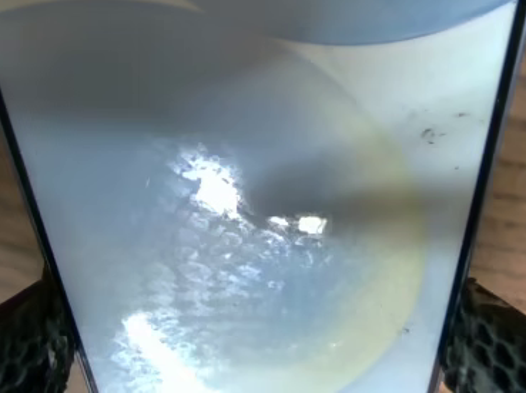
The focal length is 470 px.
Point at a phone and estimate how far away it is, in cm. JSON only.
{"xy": [247, 36], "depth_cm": 6.5}
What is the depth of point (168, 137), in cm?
7.2
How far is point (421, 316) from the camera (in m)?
0.091
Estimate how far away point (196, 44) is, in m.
0.066
